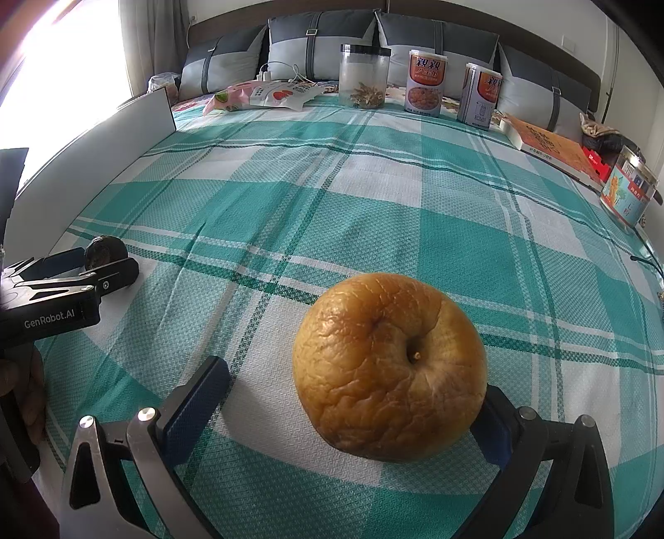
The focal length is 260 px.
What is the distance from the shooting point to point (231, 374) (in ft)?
0.351

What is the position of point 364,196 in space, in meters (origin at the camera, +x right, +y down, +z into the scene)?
(0.022, -0.067, 0.187)

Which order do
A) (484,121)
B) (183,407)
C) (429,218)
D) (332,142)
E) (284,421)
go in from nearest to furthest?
(183,407) → (284,421) → (429,218) → (332,142) → (484,121)

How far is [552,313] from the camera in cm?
12.3

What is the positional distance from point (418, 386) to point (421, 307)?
2.4 centimetres

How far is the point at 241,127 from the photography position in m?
0.305

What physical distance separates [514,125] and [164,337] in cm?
55.6

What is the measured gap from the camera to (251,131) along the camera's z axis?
292 millimetres

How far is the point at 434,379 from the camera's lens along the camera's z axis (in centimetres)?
6.2

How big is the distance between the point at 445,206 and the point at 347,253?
0.314 ft

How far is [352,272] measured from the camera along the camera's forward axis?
143 millimetres

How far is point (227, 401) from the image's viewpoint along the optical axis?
0.099m

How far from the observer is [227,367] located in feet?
0.347

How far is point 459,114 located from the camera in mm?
345

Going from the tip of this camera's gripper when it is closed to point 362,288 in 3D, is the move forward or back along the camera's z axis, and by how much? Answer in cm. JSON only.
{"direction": "back", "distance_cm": 5.2}

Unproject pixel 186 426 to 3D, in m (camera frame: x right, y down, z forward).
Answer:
(-0.050, 0.048, 0.066)

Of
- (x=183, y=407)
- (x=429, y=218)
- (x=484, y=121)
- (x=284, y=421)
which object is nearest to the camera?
(x=183, y=407)

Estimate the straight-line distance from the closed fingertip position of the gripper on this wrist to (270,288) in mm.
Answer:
51

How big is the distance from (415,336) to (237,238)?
0.134 metres

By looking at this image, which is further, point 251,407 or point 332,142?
point 332,142

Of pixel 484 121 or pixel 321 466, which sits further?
pixel 484 121

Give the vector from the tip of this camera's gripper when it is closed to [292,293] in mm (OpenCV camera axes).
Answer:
(-24, -32, 5)

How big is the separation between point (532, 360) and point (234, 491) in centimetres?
16.0

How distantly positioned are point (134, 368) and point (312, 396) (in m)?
0.113

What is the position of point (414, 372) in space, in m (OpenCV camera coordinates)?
(0.021, 0.024, 0.064)

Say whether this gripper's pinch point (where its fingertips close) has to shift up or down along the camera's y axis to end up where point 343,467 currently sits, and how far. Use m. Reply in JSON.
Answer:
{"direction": "down", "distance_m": 0.037}

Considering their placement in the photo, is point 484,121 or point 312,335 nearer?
point 312,335
